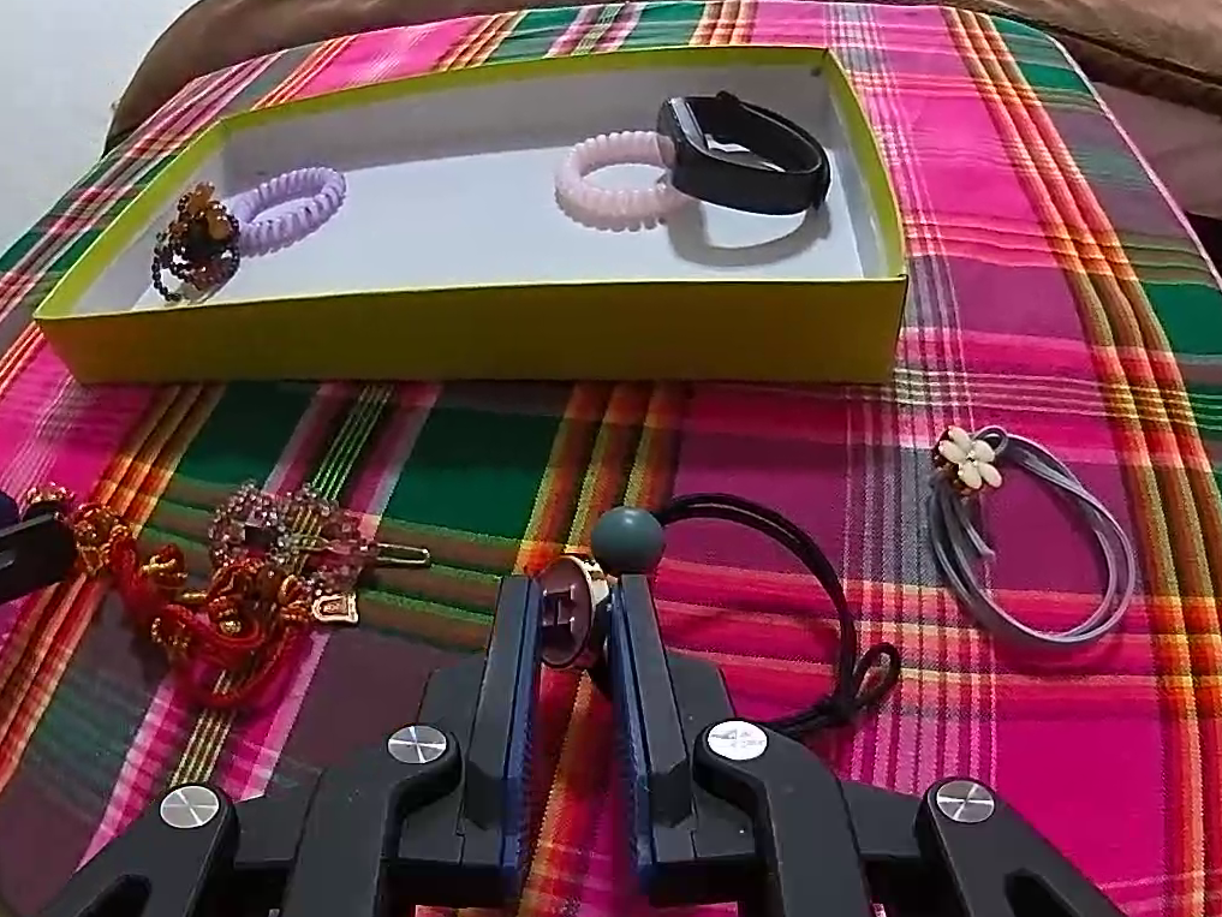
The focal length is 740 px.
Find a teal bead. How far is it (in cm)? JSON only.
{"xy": [630, 539], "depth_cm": 12.8}
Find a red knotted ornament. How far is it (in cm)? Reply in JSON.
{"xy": [212, 603], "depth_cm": 15.4}
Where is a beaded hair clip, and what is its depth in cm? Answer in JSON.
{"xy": [296, 533], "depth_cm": 17.0}
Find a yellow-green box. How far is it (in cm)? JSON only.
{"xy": [477, 334], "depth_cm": 18.4}
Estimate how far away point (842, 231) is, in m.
0.217
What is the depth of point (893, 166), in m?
0.241
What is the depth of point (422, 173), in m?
0.285
